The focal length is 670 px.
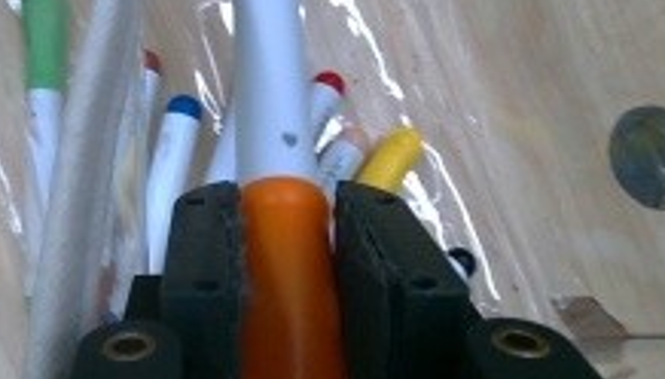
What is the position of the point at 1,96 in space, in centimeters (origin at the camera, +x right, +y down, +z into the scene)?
(-13.5, -3.8, 25.3)

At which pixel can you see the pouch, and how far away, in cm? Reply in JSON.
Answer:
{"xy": [172, 169], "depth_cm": 25.7}

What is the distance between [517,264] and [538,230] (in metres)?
0.02

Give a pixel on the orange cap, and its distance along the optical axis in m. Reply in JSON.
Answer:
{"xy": [291, 340], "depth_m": 0.092}

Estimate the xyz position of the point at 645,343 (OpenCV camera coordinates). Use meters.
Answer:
(0.136, 0.068, 0.317)

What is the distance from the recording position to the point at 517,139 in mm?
318

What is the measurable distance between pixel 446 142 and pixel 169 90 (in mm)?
125

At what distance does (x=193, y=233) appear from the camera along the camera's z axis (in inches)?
3.50

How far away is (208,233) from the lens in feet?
0.29

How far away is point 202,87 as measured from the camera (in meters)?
0.28

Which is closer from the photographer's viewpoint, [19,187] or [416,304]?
[416,304]

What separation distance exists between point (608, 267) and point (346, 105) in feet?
0.46

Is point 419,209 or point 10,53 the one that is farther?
point 419,209

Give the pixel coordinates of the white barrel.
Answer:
(273, 53)

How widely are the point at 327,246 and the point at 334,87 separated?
189 millimetres

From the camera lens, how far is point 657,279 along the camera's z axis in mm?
325

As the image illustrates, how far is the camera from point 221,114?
27.9 cm

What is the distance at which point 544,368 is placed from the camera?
6.9 cm

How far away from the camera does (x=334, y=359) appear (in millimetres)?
93

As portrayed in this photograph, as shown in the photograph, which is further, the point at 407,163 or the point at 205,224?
the point at 407,163
